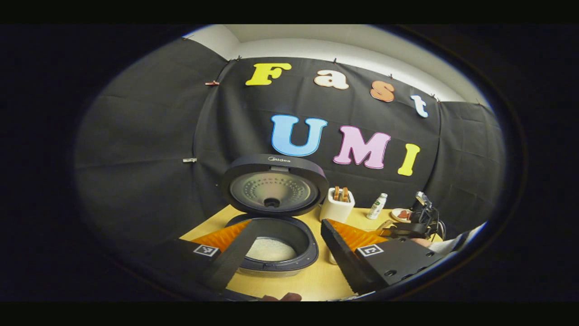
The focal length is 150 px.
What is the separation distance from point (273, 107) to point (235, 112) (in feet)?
0.795

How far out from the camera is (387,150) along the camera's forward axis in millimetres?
784

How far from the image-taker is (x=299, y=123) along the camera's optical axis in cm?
81.1

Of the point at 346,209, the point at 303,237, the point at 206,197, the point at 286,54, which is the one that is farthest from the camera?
the point at 206,197

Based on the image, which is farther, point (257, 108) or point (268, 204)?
point (257, 108)

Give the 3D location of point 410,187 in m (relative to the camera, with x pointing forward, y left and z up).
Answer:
(0.738, -0.853, -0.195)

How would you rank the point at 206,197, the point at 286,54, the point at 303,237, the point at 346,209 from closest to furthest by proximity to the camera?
the point at 303,237 → the point at 346,209 → the point at 286,54 → the point at 206,197

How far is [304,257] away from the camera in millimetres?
247

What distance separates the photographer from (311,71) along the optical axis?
729 millimetres

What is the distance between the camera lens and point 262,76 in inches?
29.57

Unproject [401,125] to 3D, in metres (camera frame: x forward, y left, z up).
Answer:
(0.741, -0.767, 0.298)

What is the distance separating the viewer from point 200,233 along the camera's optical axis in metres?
0.372

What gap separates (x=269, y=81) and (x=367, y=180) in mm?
961

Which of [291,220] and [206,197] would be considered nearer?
[291,220]

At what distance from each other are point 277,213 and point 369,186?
0.730 metres

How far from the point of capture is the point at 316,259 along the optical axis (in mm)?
243

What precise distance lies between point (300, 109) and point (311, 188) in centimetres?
63.8

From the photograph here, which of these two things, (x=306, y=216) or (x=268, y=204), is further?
(x=306, y=216)

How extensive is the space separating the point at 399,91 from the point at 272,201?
114.4cm

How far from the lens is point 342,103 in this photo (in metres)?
0.761

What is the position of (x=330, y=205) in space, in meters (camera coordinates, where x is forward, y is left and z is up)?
(0.607, -0.182, -0.217)

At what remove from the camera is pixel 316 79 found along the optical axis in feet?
2.423

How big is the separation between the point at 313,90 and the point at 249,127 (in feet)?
1.547
